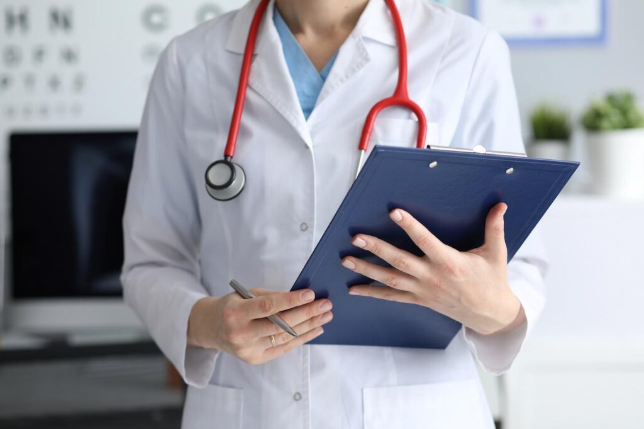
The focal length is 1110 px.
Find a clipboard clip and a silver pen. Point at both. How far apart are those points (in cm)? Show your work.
Clipboard clip: pixel (477, 151), depth: about 117.0 cm
Silver pen: pixel (270, 317), depth: about 127.7 cm
Difference across the image: about 29.0 cm
Depth difference = 127.7 - 117.0 = 10.7 cm
Straight-line distance = sqrt(difference across the image^2 + depth difference^2) = sqrt(29.0^2 + 10.7^2) = 30.9 cm
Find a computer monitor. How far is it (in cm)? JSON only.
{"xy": [67, 230], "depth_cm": 272.3}
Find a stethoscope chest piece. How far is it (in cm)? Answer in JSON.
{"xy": [224, 180], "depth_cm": 141.2}
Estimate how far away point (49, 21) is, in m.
2.889
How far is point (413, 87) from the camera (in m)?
1.455
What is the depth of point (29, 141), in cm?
271.9
